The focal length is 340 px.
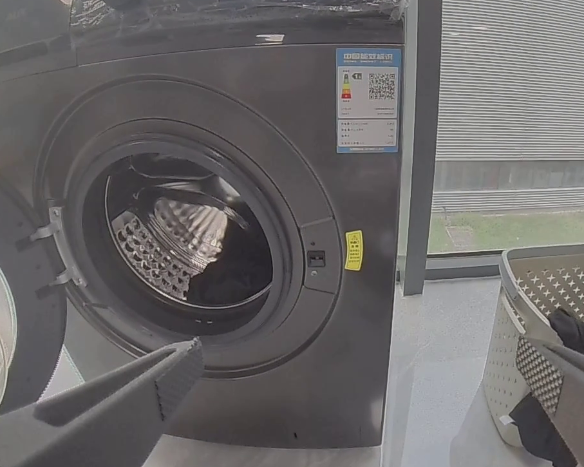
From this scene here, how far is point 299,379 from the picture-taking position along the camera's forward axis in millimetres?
524

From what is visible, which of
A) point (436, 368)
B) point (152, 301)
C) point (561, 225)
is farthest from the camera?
point (561, 225)

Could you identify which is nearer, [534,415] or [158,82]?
[158,82]

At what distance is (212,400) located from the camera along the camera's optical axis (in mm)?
581

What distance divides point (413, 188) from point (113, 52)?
781mm

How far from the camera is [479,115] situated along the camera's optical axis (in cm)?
86.9

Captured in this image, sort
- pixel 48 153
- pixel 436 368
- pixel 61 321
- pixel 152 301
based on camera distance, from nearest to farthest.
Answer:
1. pixel 48 153
2. pixel 61 321
3. pixel 152 301
4. pixel 436 368

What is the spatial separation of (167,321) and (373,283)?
337 mm

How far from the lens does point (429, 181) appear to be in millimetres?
868

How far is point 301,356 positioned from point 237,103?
36.4 centimetres

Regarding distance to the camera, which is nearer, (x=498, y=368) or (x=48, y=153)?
(x=48, y=153)

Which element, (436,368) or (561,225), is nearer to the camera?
(436,368)

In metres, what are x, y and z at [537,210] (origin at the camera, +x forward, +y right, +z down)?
(0.993, 0.869, -0.056)

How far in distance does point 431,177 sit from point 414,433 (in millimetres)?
643

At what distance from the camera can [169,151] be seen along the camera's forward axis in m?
0.38

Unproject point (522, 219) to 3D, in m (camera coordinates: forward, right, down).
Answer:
(1.017, 0.812, -0.026)

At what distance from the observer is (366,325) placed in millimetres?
457

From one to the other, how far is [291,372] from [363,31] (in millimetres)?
481

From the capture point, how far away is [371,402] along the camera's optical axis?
54.1 centimetres

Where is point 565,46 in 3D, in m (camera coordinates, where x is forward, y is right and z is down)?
(0.712, 0.842, -0.562)

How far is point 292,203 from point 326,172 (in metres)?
0.06

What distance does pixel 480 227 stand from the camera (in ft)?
3.45

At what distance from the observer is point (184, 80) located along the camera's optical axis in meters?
0.34
